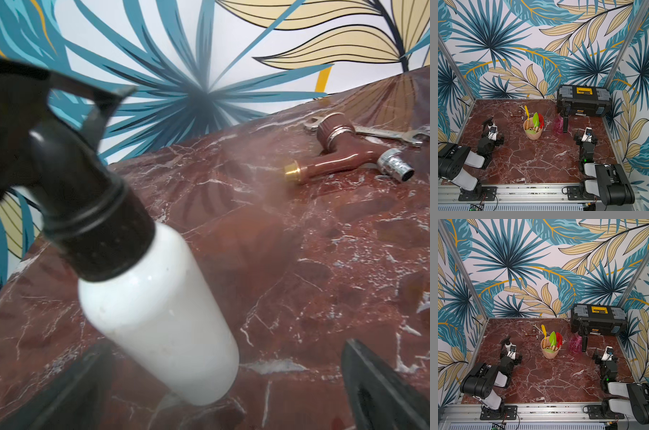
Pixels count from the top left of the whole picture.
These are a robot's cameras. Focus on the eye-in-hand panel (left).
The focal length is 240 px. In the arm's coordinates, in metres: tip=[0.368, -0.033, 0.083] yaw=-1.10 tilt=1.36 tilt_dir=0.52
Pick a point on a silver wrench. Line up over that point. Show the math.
Silver wrench: pixel (376, 132)
Spot straight below the gripper: (254, 408)
Error right in the image ≈ 0.178 m
Error up in the image ≈ 0.245 m
Image right, in the arm's axes = (cos(yaw), sin(yaw)) = (cos(-1.10), sin(-1.10)) = (0.454, -0.891)
Image up, in the arm's axes = (-sin(yaw), cos(yaw)) = (0.891, 0.454)
Move = error right × image right + error up × image up = 0.178 × (0.454, -0.891) + 0.245 × (0.891, 0.454) = (0.299, -0.047) m
New position = tip + move = (0.368, -0.033) + (0.299, -0.047) = (0.667, -0.080) m
Length of the move = √(0.299² + (-0.047)²) = 0.303 m
Lined up already (within 0.02 m)? 0.303 ≥ 0.02, so no
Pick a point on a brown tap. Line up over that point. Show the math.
Brown tap: pixel (340, 156)
Spot straight below the gripper: (254, 408)
Error right in the image ≈ 0.115 m
Error up in the image ≈ 0.190 m
Image right, in the arm's axes = (cos(yaw), sin(yaw)) = (cos(-1.10), sin(-1.10)) = (0.454, -0.891)
Image up, in the arm's axes = (-sin(yaw), cos(yaw)) = (0.891, 0.454)
Move = error right × image right + error up × image up = 0.115 × (0.454, -0.891) + 0.190 × (0.891, 0.454) = (0.222, -0.016) m
New position = tip + move = (0.368, -0.033) + (0.222, -0.016) = (0.590, -0.049) m
Length of the move = √(0.222² + (-0.016)²) = 0.223 m
Lined up already (within 0.02 m)? 0.223 ≥ 0.02, so no
